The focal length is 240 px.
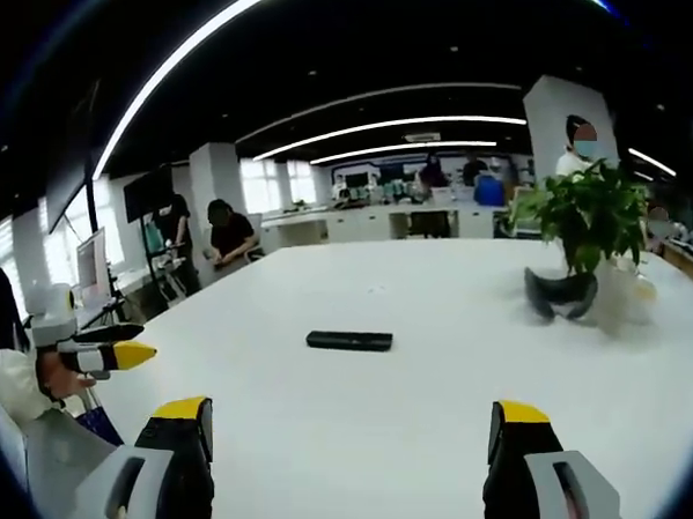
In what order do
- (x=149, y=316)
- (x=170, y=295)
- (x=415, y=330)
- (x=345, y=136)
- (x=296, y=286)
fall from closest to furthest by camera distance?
(x=415, y=330) → (x=296, y=286) → (x=149, y=316) → (x=170, y=295) → (x=345, y=136)

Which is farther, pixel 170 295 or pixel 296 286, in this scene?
pixel 170 295

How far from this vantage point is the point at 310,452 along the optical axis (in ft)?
0.661

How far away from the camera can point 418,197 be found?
3.178m

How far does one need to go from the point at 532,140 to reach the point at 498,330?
3.252 metres

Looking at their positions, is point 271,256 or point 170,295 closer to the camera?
point 271,256

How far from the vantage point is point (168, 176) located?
4.973 ft

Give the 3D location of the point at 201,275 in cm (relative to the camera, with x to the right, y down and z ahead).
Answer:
(-133.0, 11.7, 196.7)

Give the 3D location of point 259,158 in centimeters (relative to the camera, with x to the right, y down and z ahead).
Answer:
(-171.4, -205.0, 438.6)

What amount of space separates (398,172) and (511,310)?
177.63 inches

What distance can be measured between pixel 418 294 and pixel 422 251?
386 millimetres

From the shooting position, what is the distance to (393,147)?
14.973 feet

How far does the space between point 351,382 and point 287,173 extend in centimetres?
520.8

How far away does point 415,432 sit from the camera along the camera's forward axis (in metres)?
0.209

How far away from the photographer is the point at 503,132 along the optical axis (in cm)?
356.1

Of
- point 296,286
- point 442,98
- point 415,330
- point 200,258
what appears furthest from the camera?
point 442,98

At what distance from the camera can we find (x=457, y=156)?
4.086 metres

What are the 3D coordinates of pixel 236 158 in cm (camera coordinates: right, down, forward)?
(-183.5, -174.6, 359.1)

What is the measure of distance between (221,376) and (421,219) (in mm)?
3053

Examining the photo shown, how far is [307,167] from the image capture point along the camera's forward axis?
16.591 feet

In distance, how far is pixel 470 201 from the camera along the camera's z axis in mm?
2685

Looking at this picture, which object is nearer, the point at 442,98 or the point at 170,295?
the point at 170,295

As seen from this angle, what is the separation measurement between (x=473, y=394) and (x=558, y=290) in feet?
1.056
